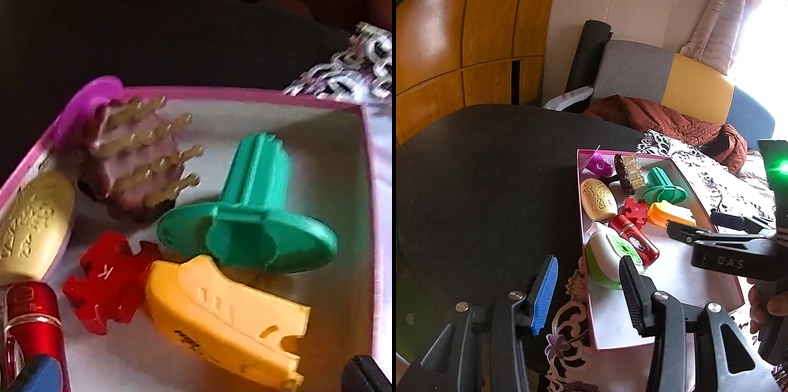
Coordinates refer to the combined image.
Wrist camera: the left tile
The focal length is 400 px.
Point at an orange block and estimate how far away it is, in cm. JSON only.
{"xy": [229, 322], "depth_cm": 14.2}
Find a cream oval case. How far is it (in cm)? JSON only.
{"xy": [35, 238], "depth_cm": 17.7}
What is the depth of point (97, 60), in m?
0.341
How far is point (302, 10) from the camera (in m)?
0.581
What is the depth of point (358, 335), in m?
0.143
